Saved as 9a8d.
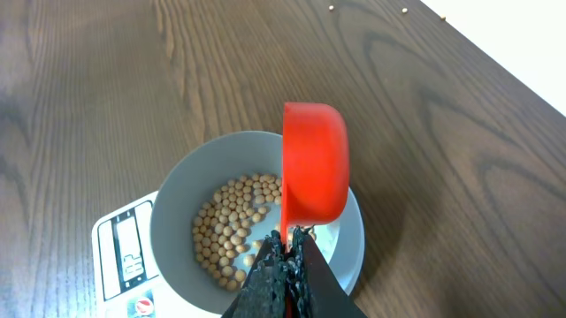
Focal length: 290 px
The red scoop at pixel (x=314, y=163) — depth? 4.3 inches.
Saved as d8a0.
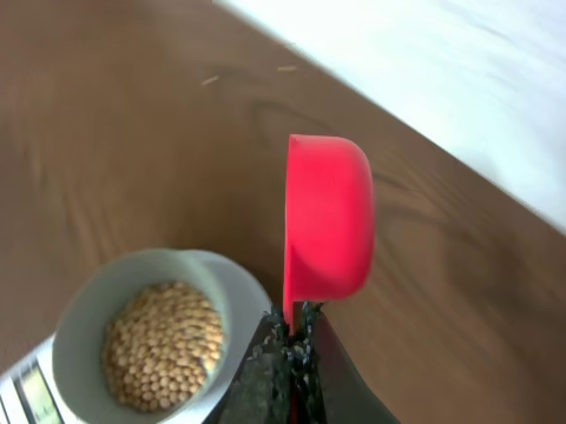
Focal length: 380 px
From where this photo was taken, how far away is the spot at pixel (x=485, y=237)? 13.8 inches.
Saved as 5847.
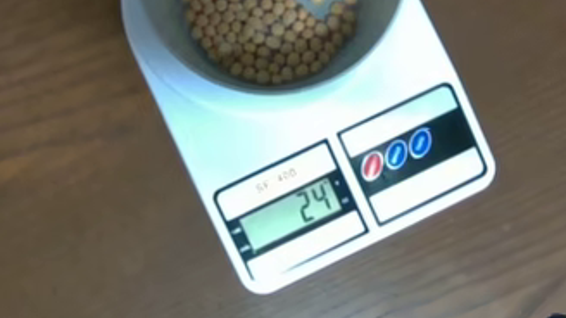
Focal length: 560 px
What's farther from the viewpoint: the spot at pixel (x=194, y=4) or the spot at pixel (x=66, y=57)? The spot at pixel (x=66, y=57).
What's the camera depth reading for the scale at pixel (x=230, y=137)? 11.6 inches.
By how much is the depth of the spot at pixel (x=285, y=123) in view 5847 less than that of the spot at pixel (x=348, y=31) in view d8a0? 4.6 inches.
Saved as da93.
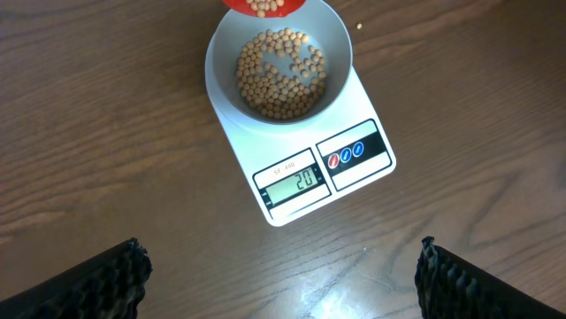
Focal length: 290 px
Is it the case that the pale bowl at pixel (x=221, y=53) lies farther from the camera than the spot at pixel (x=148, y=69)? Nope.
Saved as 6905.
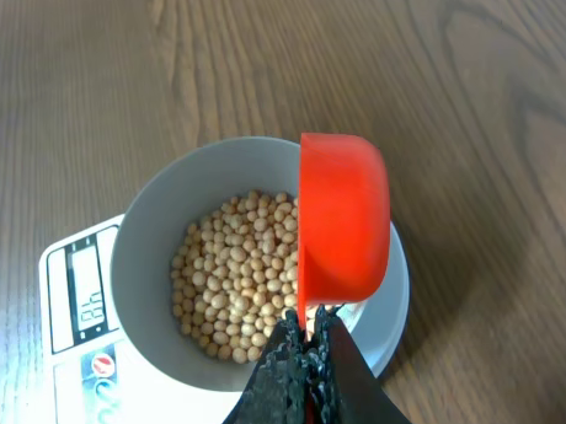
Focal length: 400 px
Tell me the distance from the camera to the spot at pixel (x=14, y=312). 10.7 inches.
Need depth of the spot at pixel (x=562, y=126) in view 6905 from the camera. 10.9 inches.
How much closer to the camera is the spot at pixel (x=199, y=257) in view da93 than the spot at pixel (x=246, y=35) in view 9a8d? 3.1 inches.
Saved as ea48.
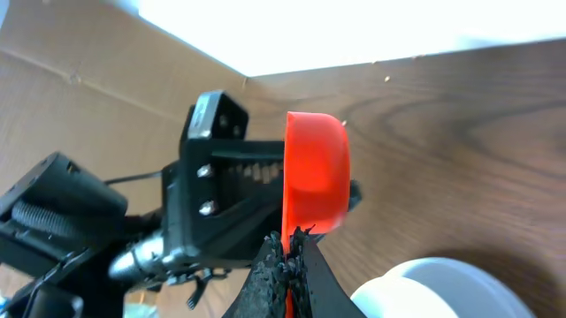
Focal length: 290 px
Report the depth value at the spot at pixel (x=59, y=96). 28.5 inches.
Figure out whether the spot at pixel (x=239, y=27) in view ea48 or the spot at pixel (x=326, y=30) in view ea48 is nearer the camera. The spot at pixel (x=326, y=30) in view ea48.
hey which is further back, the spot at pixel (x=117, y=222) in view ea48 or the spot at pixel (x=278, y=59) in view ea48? The spot at pixel (x=278, y=59) in view ea48.
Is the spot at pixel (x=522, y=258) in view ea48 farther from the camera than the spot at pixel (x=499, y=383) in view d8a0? Nope.
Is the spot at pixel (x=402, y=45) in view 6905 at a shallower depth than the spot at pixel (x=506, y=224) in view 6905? Nope.
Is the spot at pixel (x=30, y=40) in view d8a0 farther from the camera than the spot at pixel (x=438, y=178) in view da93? Yep.
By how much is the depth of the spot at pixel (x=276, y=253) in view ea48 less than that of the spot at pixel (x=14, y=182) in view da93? 8.8 inches.
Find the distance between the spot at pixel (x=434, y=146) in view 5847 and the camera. 11.9 inches.
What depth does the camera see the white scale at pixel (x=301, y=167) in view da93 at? 11.8 inches.
